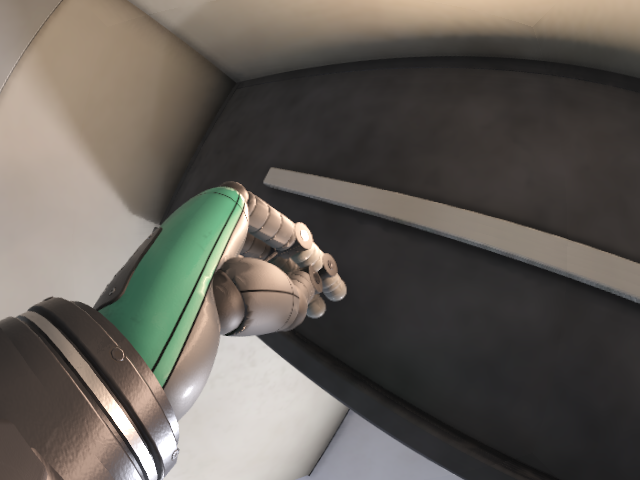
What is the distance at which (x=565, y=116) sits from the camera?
16.9 centimetres

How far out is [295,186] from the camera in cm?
29.4

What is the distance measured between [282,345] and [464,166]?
7.53 inches

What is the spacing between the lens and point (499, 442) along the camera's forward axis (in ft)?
0.44

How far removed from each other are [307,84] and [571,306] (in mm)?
367

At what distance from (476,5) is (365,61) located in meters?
0.16

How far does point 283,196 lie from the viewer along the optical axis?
1.035 ft

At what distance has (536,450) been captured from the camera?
12.0 centimetres

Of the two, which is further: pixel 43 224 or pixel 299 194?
pixel 43 224

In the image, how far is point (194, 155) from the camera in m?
0.50

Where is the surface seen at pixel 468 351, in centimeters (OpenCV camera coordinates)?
(9.0, 6.7, 16.8)

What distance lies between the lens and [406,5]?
0.21m

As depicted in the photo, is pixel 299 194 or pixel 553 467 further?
pixel 299 194

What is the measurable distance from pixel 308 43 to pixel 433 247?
0.29 metres

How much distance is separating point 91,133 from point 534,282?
0.55 m

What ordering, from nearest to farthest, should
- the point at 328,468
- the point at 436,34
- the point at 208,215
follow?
the point at 208,215
the point at 436,34
the point at 328,468

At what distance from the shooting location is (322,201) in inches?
11.07

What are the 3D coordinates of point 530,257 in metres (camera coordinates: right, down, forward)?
(0.123, 0.010, 0.155)

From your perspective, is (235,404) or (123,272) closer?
(123,272)

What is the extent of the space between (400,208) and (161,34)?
0.47 meters

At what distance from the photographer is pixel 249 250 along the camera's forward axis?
6.66 inches

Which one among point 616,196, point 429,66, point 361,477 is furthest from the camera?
point 361,477

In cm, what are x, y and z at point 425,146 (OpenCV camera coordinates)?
(8.5, -7.5, 23.6)
